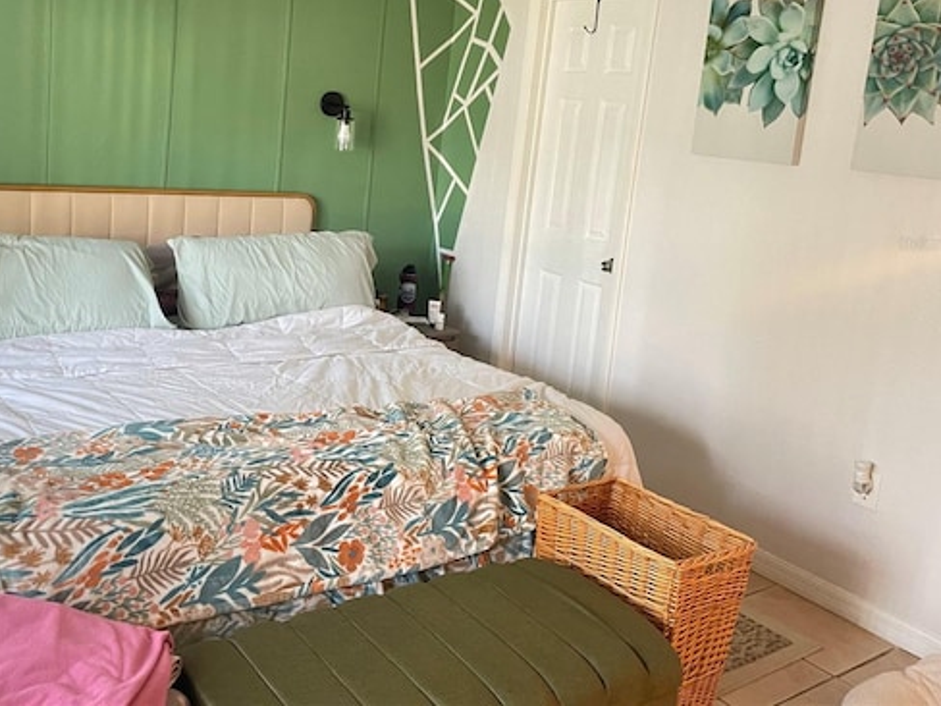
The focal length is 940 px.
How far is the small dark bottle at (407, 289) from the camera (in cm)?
449.6
